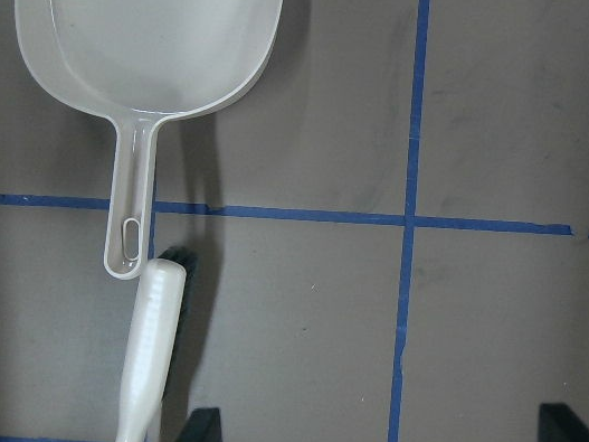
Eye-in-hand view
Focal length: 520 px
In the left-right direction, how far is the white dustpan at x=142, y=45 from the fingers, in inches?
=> 7.7in left
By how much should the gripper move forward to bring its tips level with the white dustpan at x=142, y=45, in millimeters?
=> approximately 332mm
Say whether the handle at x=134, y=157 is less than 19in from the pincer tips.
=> yep
